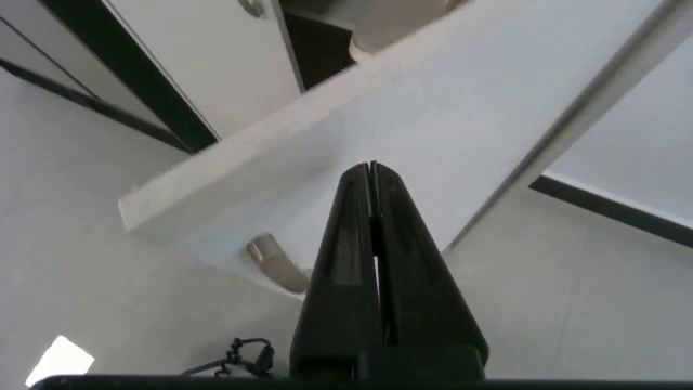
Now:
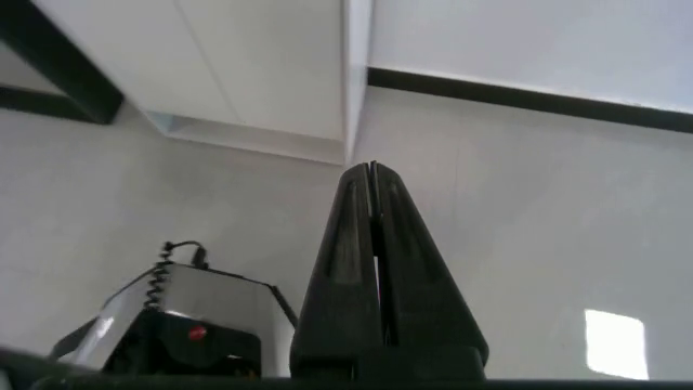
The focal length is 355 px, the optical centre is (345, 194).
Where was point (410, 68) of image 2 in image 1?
[553, 172]
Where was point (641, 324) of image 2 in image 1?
out of view
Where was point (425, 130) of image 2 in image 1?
[550, 241]
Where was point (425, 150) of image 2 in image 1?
[546, 265]
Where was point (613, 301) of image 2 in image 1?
out of view
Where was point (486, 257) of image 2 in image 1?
out of view
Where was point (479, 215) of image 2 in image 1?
[602, 367]
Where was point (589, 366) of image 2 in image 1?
out of view
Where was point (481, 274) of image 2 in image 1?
out of view
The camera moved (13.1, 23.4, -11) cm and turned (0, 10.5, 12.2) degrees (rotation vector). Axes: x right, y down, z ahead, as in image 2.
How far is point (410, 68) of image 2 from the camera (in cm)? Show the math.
Match in image 1: (553, 172)
Lens distortion: small
With the camera's turn undone = (553, 172) rotated by (0, -10.5, -12.2) degrees = (465, 140)
Disparity in y = 140 − 68 = 72 px
Pixels from centre = 140 − 194 = -54 px
Depth = (focal length × move down − pixels from centre × move ahead) / disparity = (355 × 23.4 − (-54) × (-11)) / 72 = (8307 − 594) / 72 = 7713 / 72 = 107.1 cm
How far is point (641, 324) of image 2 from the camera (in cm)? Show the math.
Match in image 1: out of view, so can't triangulate
Depth ≈ 91.8 cm
